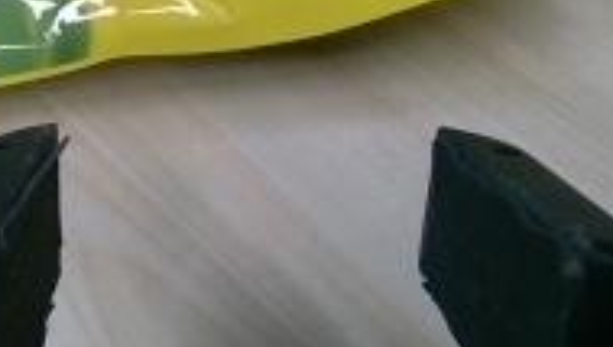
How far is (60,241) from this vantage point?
0.296 feet

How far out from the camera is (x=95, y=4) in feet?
0.491

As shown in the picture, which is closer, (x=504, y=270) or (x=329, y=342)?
(x=504, y=270)

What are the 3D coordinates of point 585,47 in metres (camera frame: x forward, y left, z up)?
(0.155, -0.056, 0.026)

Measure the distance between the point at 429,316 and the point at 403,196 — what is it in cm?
2.3

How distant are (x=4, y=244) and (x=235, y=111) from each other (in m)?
0.090

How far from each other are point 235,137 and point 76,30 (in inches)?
1.67

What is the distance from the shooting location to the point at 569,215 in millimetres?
80

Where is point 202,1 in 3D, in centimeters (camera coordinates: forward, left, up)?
(15.0, 2.2, 3.7)

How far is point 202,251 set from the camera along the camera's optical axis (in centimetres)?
14.1

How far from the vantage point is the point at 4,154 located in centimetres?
8.5

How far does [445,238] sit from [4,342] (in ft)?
0.186

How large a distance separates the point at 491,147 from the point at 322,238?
2.03 inches

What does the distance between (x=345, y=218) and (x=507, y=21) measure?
0.189ft

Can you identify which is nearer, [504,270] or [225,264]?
[504,270]

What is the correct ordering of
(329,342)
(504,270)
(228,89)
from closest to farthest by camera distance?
(504,270) → (329,342) → (228,89)

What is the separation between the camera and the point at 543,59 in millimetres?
155

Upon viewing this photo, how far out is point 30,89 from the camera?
6.38 inches

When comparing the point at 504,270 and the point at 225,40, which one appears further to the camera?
the point at 225,40

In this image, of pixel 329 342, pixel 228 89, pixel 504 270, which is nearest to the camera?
pixel 504 270

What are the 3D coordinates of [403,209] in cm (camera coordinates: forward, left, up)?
(14.2, -1.8, -0.7)

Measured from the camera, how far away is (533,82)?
0.501ft

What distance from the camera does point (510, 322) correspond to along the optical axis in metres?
0.084
